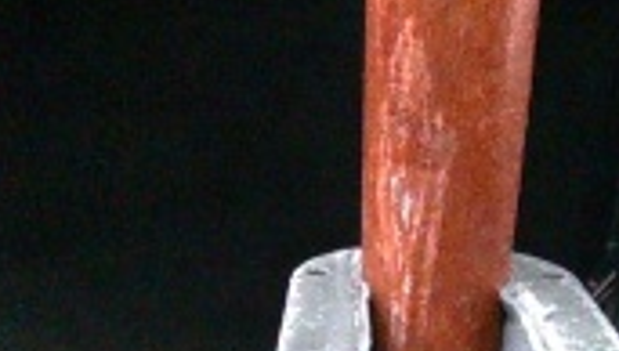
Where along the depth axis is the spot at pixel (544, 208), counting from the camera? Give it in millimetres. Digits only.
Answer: 1419
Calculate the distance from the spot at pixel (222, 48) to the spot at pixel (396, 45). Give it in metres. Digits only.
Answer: 1.020
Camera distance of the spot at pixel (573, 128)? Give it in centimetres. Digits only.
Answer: 138.0
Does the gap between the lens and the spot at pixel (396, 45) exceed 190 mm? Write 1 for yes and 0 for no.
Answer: 0
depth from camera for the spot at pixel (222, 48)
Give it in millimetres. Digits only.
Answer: 1084
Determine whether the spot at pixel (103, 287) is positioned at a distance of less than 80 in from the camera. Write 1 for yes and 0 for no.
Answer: 1
